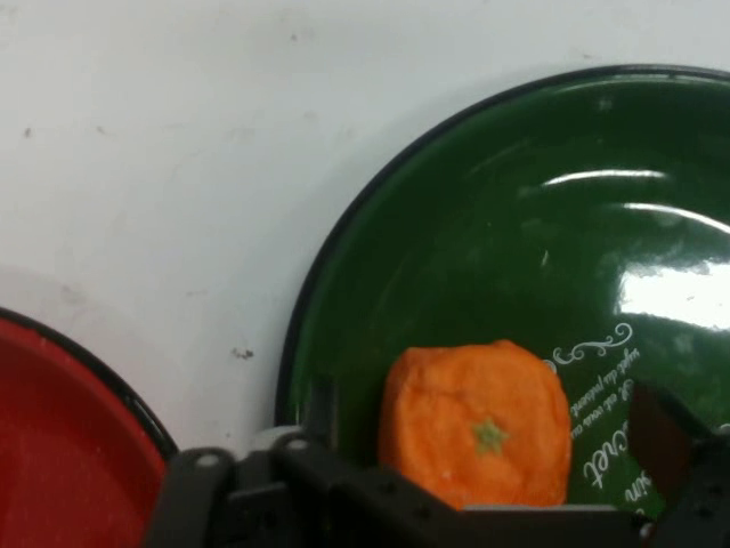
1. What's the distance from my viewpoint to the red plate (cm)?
23.5 cm
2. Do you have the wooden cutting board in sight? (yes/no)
no
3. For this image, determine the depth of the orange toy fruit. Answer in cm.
19.5 cm
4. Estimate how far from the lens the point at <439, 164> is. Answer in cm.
23.5 cm
